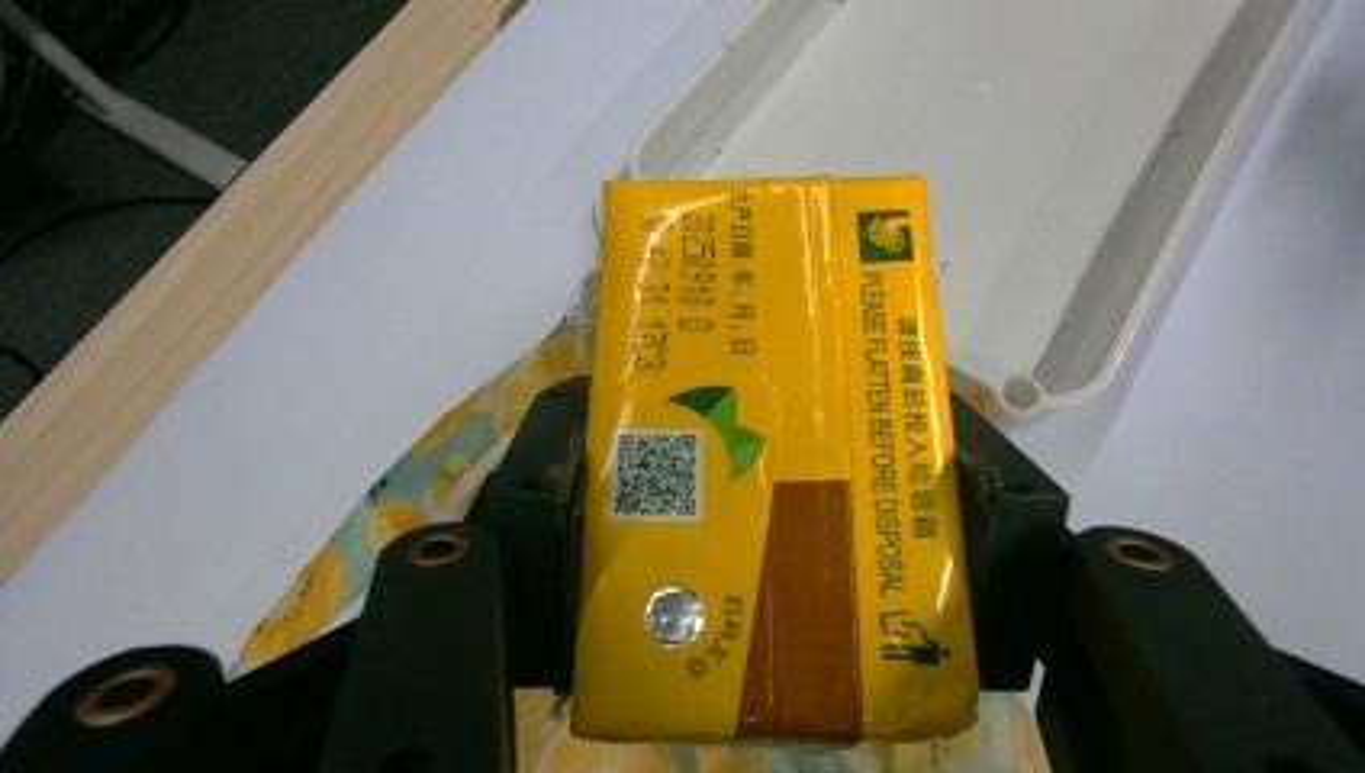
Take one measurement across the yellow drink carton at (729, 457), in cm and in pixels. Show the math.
Real size ≈ 4.2 cm
Edge pixels: (587, 457), (954, 457)
Apparent size = 954 - 587 = 367 px
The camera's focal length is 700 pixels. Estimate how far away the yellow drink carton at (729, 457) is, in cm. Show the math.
Depth = focal length · real size / apparent size = 700 · 4.2 / 367 = 8.0 cm
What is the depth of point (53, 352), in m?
1.152
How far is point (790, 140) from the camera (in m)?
0.336
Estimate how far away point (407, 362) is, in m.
0.311
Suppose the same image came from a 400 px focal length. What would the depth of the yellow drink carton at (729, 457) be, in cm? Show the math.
Depth = focal length · real size / apparent size = 400 · 4.2 / 367 = 4.6 cm
